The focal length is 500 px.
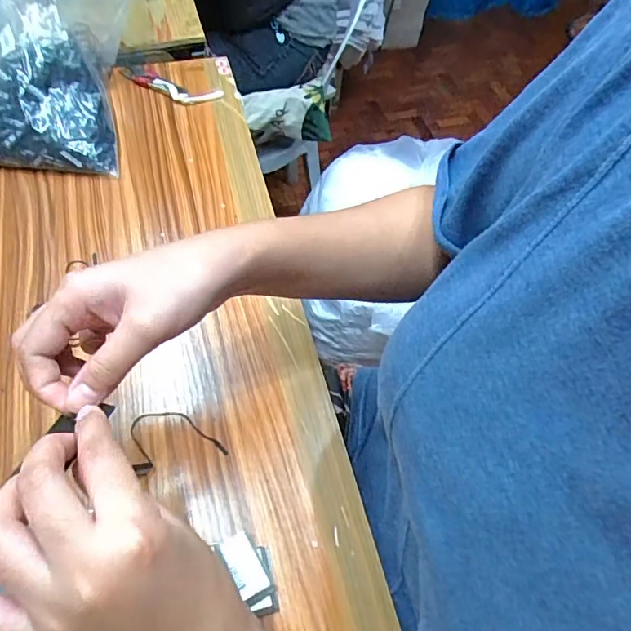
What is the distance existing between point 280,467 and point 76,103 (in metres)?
0.416

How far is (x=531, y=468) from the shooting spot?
19.8 centimetres

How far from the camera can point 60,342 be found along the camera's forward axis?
241 mm

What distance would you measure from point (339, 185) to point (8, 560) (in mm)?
983

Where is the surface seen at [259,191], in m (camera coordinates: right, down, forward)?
(-0.059, -0.129, 0.510)

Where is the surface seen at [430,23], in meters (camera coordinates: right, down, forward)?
(0.529, -1.356, 2.319)

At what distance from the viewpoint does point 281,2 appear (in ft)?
3.134

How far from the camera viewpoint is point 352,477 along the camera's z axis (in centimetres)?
37.8

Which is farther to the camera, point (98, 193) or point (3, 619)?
point (98, 193)

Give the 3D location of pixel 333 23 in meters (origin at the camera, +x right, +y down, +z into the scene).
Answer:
(0.036, -0.608, 1.029)

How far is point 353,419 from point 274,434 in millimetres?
114

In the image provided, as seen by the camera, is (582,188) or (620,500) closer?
(620,500)

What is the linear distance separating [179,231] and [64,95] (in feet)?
0.603

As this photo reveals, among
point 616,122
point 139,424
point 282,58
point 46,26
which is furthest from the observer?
point 282,58

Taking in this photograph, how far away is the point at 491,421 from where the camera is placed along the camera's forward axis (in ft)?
0.710

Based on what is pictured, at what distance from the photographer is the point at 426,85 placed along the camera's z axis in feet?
7.169

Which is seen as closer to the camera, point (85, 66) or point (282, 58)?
point (85, 66)

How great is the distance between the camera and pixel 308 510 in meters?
0.356

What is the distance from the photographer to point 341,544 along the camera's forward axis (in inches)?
13.62

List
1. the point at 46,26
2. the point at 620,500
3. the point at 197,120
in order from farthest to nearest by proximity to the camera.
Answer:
the point at 197,120, the point at 46,26, the point at 620,500

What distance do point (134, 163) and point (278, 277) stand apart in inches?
12.29

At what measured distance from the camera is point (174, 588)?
18.9cm

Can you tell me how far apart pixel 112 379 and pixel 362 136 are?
1923 millimetres
